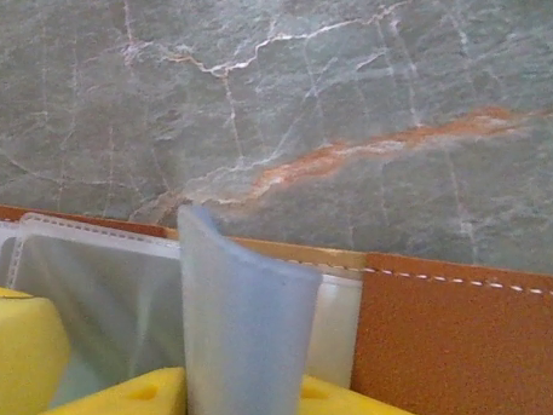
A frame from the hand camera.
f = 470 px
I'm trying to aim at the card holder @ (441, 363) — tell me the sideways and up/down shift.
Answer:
Right by 0.039 meters, up by 0.010 meters.
